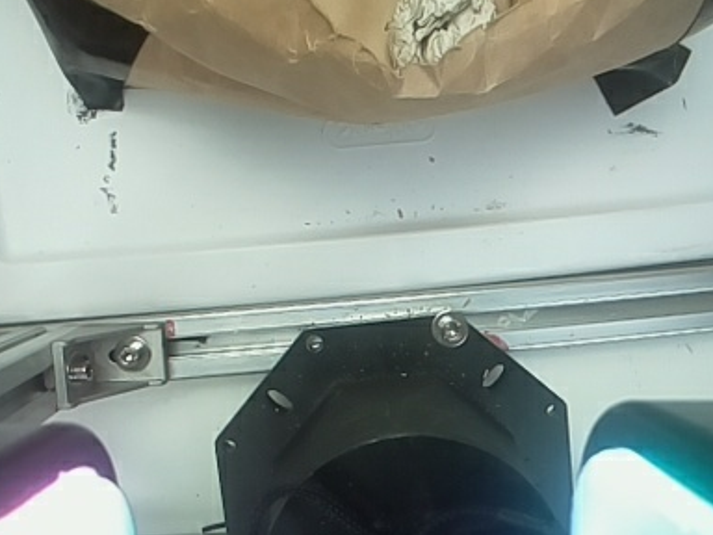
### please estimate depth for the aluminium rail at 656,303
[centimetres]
29.7 centimeters

